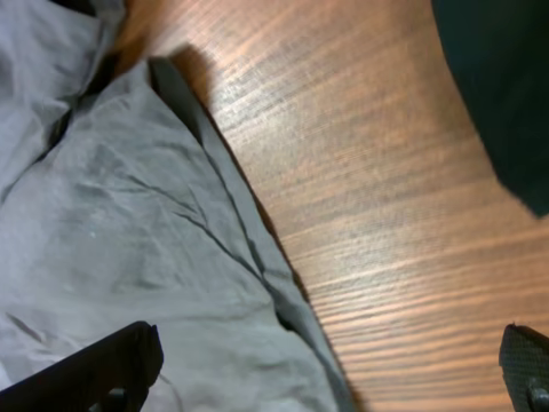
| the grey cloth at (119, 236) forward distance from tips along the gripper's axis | 6.1in |
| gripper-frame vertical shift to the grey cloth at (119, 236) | 2.3in down |
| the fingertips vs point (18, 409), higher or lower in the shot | higher |
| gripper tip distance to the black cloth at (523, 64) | 4.3in |
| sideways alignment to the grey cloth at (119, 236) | 5.9in left |
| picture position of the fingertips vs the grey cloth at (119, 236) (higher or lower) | lower |
